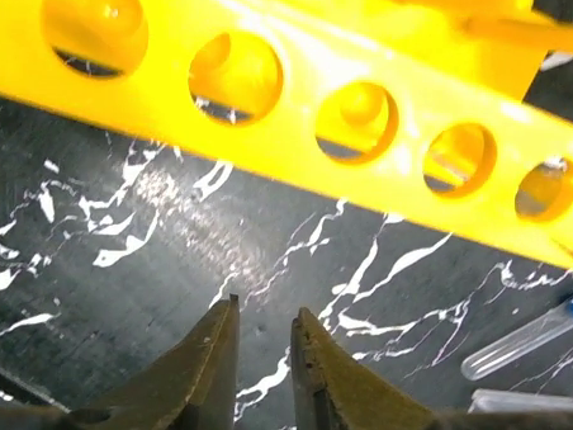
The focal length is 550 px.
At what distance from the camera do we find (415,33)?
0.681ft

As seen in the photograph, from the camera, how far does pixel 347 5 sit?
0.647 feet

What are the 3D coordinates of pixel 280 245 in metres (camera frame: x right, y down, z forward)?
(-0.003, 0.014, 0.248)

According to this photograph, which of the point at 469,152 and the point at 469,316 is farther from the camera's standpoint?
the point at 469,316

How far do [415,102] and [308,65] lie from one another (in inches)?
1.12

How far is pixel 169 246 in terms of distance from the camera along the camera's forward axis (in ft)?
0.775

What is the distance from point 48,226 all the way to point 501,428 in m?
0.218

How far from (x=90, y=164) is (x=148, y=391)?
150mm

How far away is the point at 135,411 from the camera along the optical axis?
0.074 meters

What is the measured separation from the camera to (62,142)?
0.210 metres

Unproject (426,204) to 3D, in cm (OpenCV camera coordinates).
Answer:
(3.7, -0.3, 14.7)

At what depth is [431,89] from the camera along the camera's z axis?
13.5cm

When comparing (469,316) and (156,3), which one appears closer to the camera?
(156,3)

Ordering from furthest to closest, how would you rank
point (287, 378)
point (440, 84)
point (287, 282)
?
point (287, 378) → point (287, 282) → point (440, 84)

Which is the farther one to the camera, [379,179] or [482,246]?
[482,246]

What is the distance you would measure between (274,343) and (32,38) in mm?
191

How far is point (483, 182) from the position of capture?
5.92 inches

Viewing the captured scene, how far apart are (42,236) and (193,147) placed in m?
0.124

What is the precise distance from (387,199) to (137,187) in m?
0.118

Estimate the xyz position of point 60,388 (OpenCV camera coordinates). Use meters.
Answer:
(-0.107, 0.082, 0.251)

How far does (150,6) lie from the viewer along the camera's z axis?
115 millimetres

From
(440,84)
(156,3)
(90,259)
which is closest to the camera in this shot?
(156,3)

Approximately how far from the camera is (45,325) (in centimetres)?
23.7
